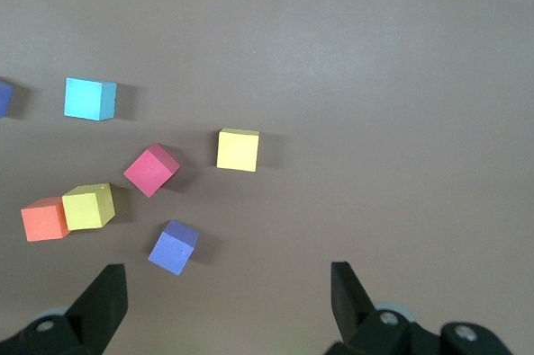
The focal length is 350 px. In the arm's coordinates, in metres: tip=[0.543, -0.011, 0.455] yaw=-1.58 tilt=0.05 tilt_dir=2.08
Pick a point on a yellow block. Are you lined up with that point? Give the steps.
Yellow block: at (237, 144)
Going straight down, the gripper lands at: (254, 142)
Gap right in the image ≈ -0.027 m
Gap up in the image ≈ -0.002 m
Image right, in the arm's axes = (cos(yaw), sin(yaw)) = (cos(-1.58), sin(-1.58)) = (-0.009, -1.000)
Image up, in the arm's axes = (-sin(yaw), cos(yaw)) = (1.000, -0.009)
Move = gap right × image right + gap up × image up = -0.027 × (-0.009, -1.000) + (-0.002) × (1.000, -0.009) = (-0.002, 0.027) m
Target = tip + move = (0.543, -0.011) + (-0.002, 0.027) = (0.541, 0.016) m
Distance to move = √((-0.002)² + 0.027²) = 0.027 m
Lined up (within 0.02 m)? 0.027 ≥ 0.02, so no
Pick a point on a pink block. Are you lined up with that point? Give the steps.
Pink block: at (155, 166)
Going straight down, the gripper lands at: (254, 142)
Gap right in the image ≈ -0.162 m
Gap up in the image ≈ -0.037 m
Image right, in the arm's axes = (cos(yaw), sin(yaw)) = (cos(-1.58), sin(-1.58)) = (-0.009, -1.000)
Image up, in the arm's axes = (-sin(yaw), cos(yaw)) = (1.000, -0.009)
Move = gap right × image right + gap up × image up = -0.162 × (-0.009, -1.000) + (-0.037) × (1.000, -0.009) = (-0.036, 0.162) m
Target = tip + move = (0.543, -0.011) + (-0.036, 0.162) = (0.507, 0.151) m
Distance to move = √((-0.036)² + 0.162²) = 0.166 m
Lined up (within 0.02 m)? 0.166 ≥ 0.02, so no
